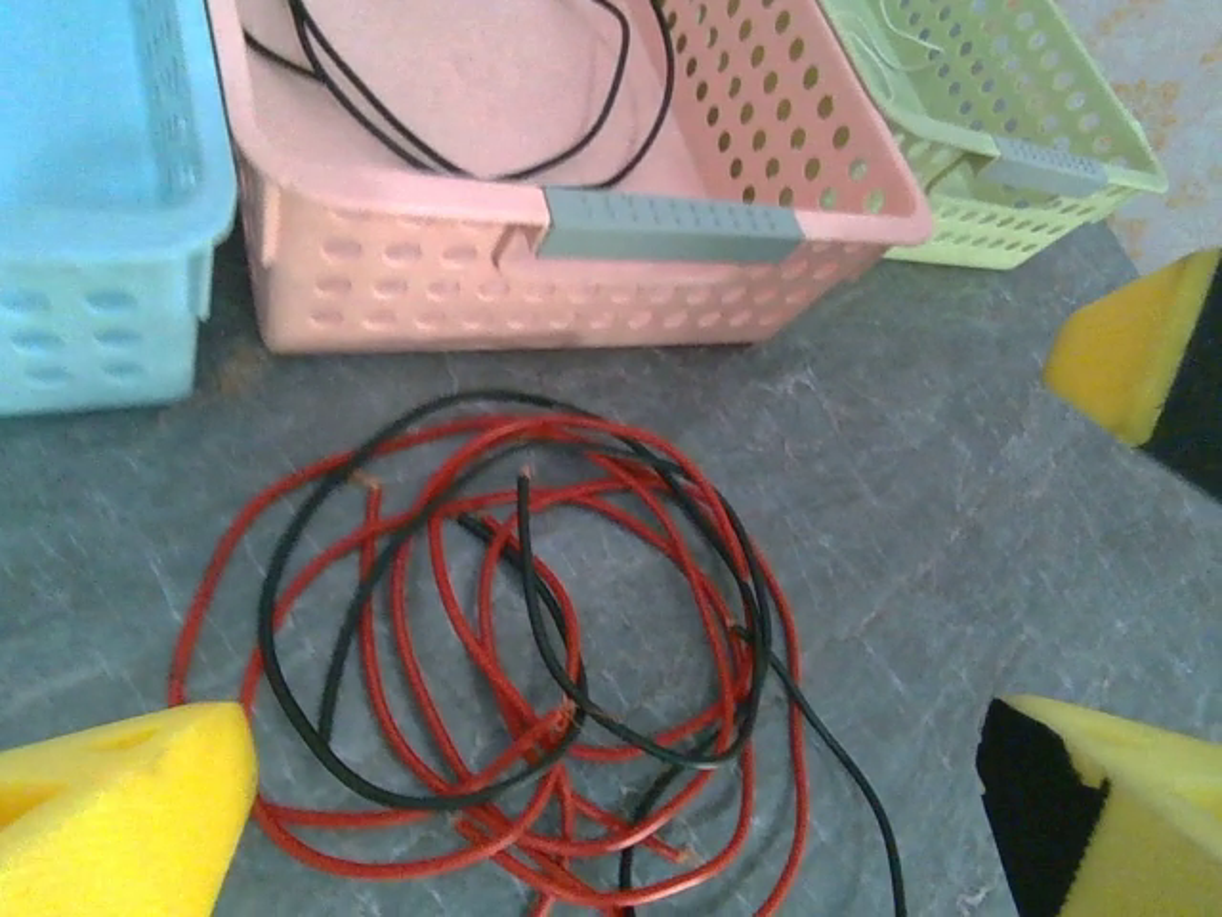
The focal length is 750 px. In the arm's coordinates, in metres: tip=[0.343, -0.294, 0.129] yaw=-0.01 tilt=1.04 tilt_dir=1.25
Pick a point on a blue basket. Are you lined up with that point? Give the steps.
Blue basket: pixel (117, 163)
Spot straight below the gripper: (420, 802)
Offset right in the image ≈ -0.108 m
Offset up in the image ≈ 0.170 m
Image right, in the arm's axes = (cos(yaw), sin(yaw)) = (cos(-0.01), sin(-0.01)) = (1.000, -0.010)
Image up, in the arm's axes = (-sin(yaw), cos(yaw)) = (0.010, 1.000)
Move = offset right × image right + offset up × image up = -0.108 × (1.000, -0.010) + 0.170 × (0.010, 1.000) = (-0.106, 0.171) m
New position = tip + move = (0.343, -0.294) + (-0.106, 0.171) = (0.237, -0.123) m
Length of the move = √((-0.106)² + 0.171²) = 0.201 m
Lined up (within 0.02 m)? 0.201 ≥ 0.02, so no
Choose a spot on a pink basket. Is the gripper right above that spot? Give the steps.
Pink basket: pixel (375, 256)
Spot straight below the gripper: (420, 802)
Offset right in the image ≈ -0.034 m
Offset up in the image ≈ 0.118 m
Image right, in the arm's axes = (cos(yaw), sin(yaw)) = (cos(-0.01), sin(-0.01)) = (1.000, -0.010)
Image up, in the arm's axes = (-sin(yaw), cos(yaw)) = (0.010, 1.000)
Move = offset right × image right + offset up × image up = -0.034 × (1.000, -0.010) + 0.118 × (0.010, 1.000) = (-0.033, 0.118) m
New position = tip + move = (0.343, -0.294) + (-0.033, 0.118) = (0.310, -0.176) m
Length of the move = √((-0.033)² + 0.118²) = 0.123 m
Lined up (within 0.02 m)? 0.123 ≥ 0.02, so no
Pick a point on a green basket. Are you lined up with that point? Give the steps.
Green basket: pixel (1024, 151)
Spot straight below the gripper: (420, 802)
Offset right in the image ≈ 0.196 m
Offset up in the image ≈ 0.236 m
Image right, in the arm's axes = (cos(yaw), sin(yaw)) = (cos(-0.01), sin(-0.01)) = (1.000, -0.010)
Image up, in the arm's axes = (-sin(yaw), cos(yaw)) = (0.010, 1.000)
Move = offset right × image right + offset up × image up = 0.196 × (1.000, -0.010) + 0.236 × (0.010, 1.000) = (0.198, 0.234) m
New position = tip + move = (0.343, -0.294) + (0.198, 0.234) = (0.541, -0.060) m
Length of the move = √(0.198² + 0.234²) = 0.307 m
Lined up (within 0.02 m)? 0.307 ≥ 0.02, so no
